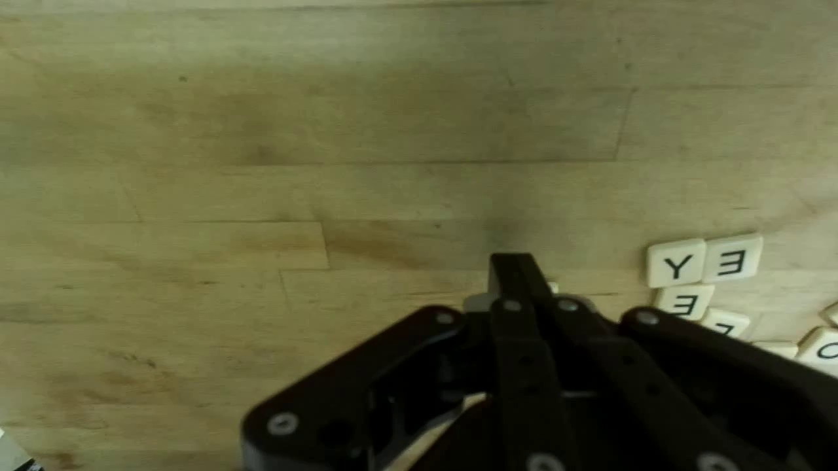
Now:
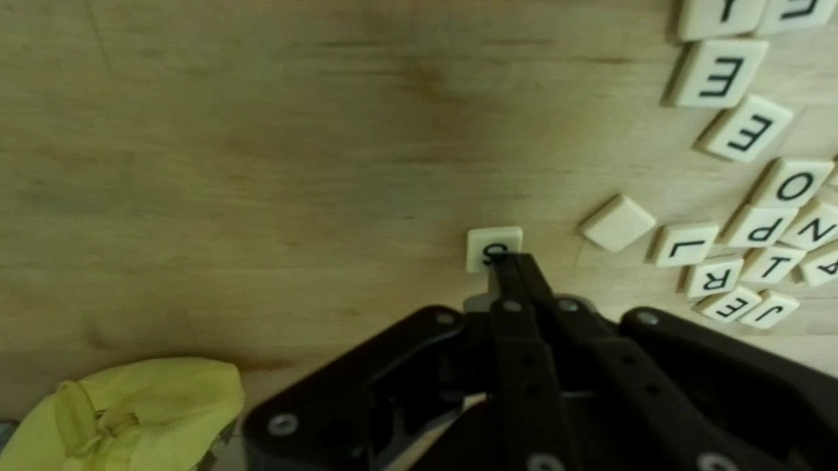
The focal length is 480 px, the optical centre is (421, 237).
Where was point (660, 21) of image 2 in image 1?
[633, 275]
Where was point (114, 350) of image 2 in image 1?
hidden
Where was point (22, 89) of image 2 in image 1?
[241, 320]
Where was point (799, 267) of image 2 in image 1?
hidden
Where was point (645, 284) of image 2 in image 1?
hidden
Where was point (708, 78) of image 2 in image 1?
[674, 306]
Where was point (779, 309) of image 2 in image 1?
hidden
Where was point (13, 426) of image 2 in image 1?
out of view
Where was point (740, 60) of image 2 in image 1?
[695, 296]
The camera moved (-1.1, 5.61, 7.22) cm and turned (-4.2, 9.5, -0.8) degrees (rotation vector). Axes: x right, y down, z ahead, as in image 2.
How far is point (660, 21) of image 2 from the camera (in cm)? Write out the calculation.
Same point in image 1: (633, 275)
Lens distortion: small
Without the rotation = (633, 275) rotated by (4.2, -9.5, 0.8) degrees = (543, 241)
Parallax in y = 241 - 21 = 220 px
Pixels from centre = 241 - 237 = 4 px
Depth = (focal length · move down - pixels from centre · move ahead) / parallax = (480 · 5.61 - 4 · 7.22) / 220 = (2692.8 - 28.88) / 220 = 2663.92 / 220 = 12.1 cm
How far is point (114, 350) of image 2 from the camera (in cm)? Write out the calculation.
Same point in image 1: hidden, so can't triangulate
Depth ≈ 19.2 cm
